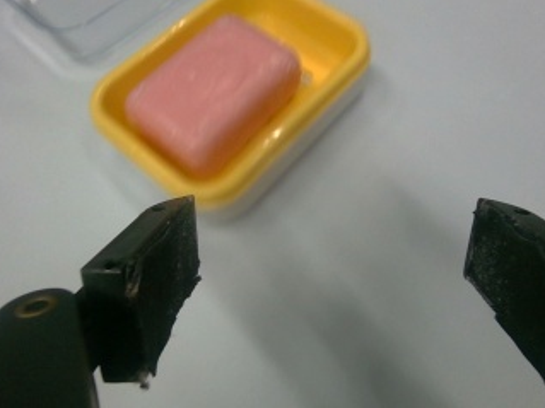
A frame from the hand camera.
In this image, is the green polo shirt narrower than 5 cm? Can't see any green polo shirt
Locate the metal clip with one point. Metal clip not found
